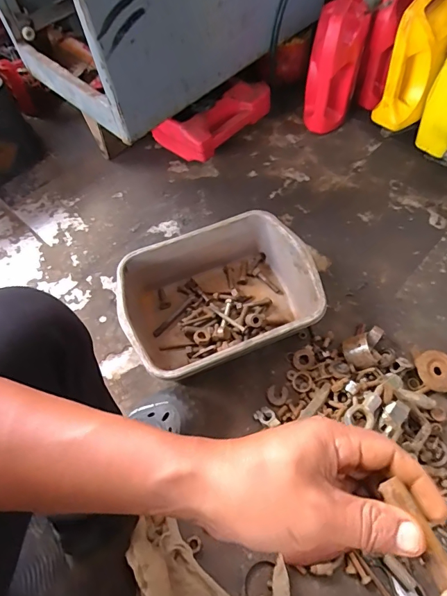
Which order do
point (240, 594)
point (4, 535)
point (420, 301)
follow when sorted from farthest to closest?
point (420, 301) → point (240, 594) → point (4, 535)

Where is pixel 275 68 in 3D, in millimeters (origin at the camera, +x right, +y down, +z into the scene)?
(129, -574, 983)

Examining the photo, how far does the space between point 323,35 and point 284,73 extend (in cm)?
22.6

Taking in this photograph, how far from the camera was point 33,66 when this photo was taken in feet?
2.783

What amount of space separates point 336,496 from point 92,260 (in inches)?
30.52

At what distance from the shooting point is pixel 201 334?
0.747 meters

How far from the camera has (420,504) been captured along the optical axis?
0.759 feet

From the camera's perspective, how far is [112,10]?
58.3 centimetres

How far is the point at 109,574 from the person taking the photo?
607 millimetres

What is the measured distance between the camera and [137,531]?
591 mm

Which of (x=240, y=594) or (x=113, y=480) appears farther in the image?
(x=240, y=594)

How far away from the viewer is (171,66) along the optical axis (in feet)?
2.442

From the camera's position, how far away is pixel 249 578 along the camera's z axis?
0.592 m

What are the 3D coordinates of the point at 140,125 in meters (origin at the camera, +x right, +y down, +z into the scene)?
(-0.163, -0.342, 0.788)

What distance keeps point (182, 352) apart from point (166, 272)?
6.36 inches

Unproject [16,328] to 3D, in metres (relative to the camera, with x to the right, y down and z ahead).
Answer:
(-0.158, 0.023, 0.314)

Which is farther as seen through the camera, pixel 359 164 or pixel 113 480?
pixel 359 164

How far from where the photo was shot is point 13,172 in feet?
3.202

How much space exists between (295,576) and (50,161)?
1.005 m

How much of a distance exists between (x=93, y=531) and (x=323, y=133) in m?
0.948

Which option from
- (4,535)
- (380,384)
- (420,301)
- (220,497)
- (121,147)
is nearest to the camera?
(220,497)

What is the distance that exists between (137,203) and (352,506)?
856mm
